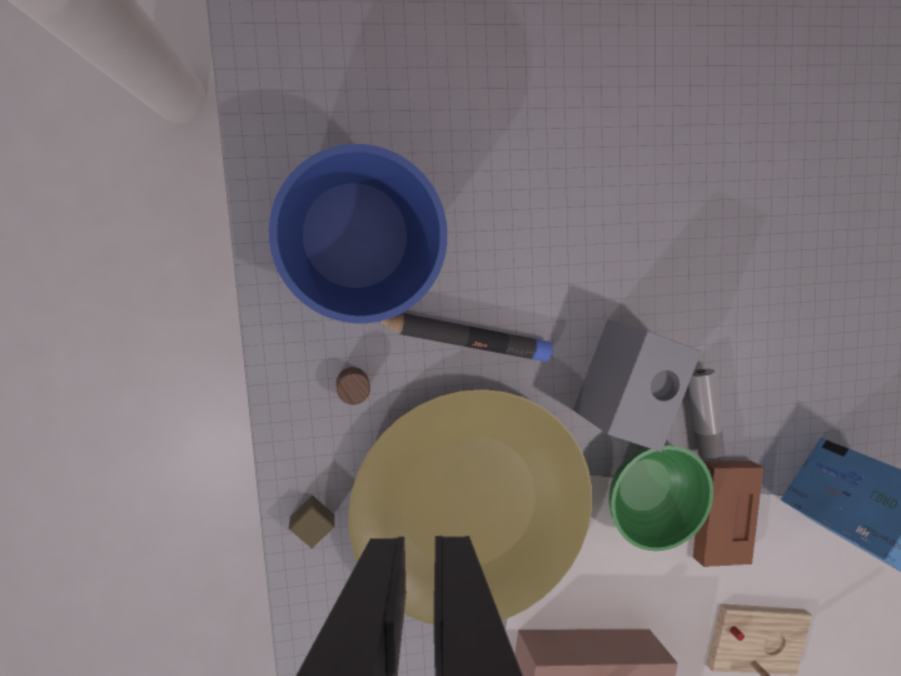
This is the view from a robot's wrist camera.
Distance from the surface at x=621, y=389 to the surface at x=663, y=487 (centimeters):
13.3
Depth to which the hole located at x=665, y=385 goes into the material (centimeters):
1.0
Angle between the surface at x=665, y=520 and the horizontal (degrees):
52
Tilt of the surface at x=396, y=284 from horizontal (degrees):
78
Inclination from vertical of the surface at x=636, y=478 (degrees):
90
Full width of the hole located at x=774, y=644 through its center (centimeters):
2.2
